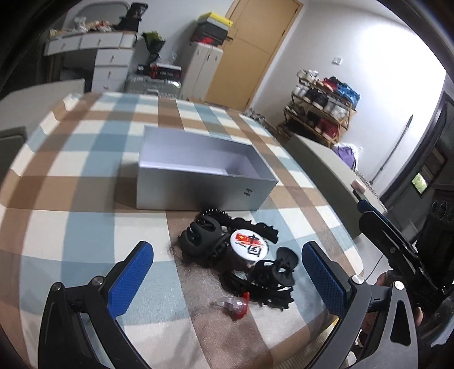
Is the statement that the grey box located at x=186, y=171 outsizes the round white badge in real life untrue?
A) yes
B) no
B
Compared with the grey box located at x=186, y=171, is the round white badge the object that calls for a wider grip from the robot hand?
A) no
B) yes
A
